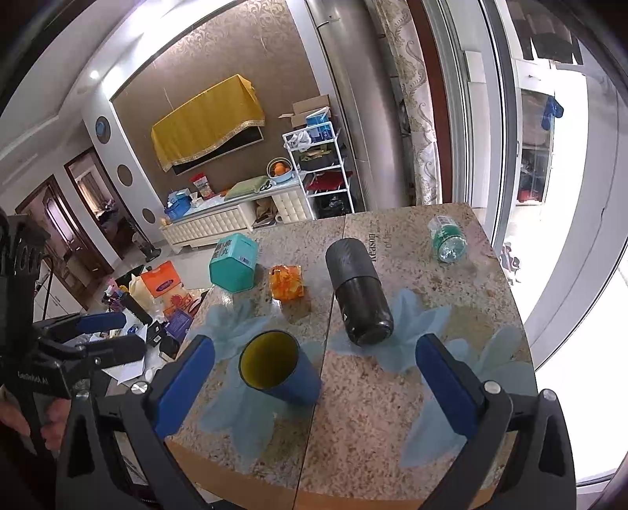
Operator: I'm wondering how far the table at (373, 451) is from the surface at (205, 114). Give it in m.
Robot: roughly 2.197 m
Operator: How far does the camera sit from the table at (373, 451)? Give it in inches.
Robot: roughly 9.0 in
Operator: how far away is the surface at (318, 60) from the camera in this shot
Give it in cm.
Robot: roughly 124.1 cm
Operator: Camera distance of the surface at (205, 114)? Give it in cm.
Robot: roughly 152.6 cm
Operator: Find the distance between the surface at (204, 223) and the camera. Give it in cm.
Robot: roughly 210.9 cm
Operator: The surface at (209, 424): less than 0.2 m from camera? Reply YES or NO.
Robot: NO
